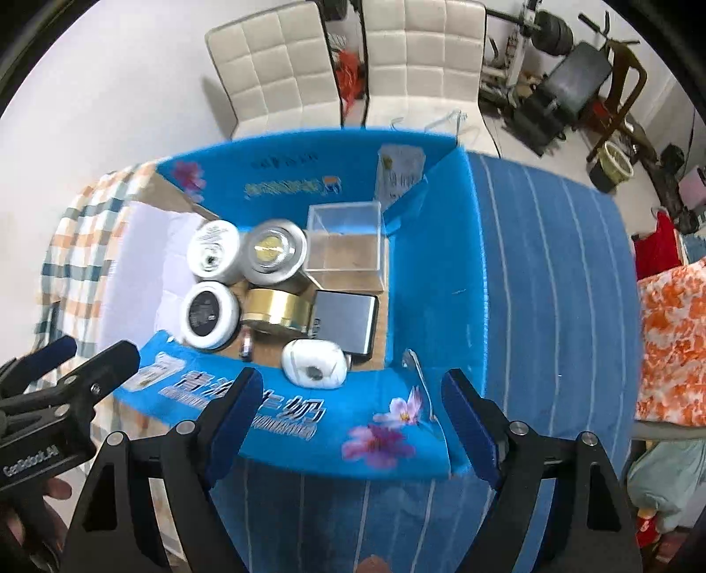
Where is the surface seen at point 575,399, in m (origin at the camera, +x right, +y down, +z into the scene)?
(0.238, 0.107, 0.205)

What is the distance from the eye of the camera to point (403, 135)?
15.4cm

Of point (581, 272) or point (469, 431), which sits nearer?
point (469, 431)

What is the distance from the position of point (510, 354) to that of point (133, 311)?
375 millimetres

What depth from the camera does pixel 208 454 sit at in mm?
61

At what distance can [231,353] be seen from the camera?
0.773 ft

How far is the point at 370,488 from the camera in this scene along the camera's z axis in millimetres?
205

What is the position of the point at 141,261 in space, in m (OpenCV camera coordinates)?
(-0.216, -0.040, 0.216)

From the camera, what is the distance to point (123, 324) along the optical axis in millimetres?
200

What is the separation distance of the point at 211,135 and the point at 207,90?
0.694 ft

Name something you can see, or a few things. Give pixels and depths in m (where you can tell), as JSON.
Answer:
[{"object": "dark lighter", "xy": [245, 346], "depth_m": 0.230}, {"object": "blue cardboard box", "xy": [433, 273]}, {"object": "orange patterned fabric", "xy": [671, 344]}, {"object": "blue striped cloth", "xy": [552, 265], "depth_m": 0.244}, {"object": "white egg-shaped case", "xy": [313, 365], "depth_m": 0.192}, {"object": "grey block", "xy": [347, 322], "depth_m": 0.213}]

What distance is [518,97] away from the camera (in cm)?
106.5

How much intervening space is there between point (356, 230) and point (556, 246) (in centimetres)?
23.4

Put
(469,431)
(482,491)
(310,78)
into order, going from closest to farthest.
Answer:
1. (469,431)
2. (482,491)
3. (310,78)

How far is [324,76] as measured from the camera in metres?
0.67

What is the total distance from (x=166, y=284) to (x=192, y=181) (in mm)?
112

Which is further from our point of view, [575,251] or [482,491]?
[575,251]

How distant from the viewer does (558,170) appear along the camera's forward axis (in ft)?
3.59
